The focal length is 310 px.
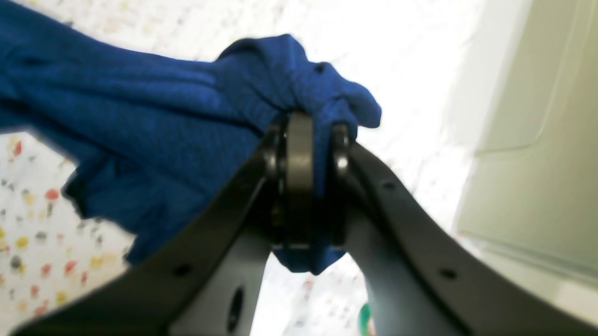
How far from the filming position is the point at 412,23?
0.394 meters

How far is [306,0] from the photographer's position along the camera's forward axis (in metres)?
0.386

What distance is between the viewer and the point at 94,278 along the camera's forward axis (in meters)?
0.362

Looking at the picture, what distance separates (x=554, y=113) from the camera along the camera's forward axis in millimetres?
316

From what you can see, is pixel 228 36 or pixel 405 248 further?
pixel 228 36

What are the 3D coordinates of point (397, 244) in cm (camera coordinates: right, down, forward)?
(2.0, 1.6, 6.2)

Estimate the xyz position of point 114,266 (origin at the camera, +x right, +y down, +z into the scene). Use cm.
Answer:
(-20.8, 11.3, 36.3)

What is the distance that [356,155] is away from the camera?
9.3 centimetres

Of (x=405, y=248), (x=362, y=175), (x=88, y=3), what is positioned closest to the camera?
(x=405, y=248)

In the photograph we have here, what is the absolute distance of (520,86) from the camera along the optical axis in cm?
37.1

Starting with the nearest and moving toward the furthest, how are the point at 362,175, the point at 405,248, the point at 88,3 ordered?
the point at 405,248, the point at 362,175, the point at 88,3

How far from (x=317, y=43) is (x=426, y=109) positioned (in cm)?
16.5

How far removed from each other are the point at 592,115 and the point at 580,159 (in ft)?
0.142

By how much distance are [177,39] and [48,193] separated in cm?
22.7

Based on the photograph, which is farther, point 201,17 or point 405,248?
point 201,17

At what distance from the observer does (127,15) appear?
36.9 cm

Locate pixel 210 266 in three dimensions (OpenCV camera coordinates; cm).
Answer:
(-1.6, 1.8, 5.9)

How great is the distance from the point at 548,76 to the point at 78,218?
1.830 ft

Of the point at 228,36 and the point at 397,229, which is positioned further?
the point at 228,36

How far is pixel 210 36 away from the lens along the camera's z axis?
0.376 metres

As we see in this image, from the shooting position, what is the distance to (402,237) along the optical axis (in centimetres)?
6.3

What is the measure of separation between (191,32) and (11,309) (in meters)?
0.371

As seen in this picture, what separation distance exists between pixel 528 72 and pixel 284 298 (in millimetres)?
410
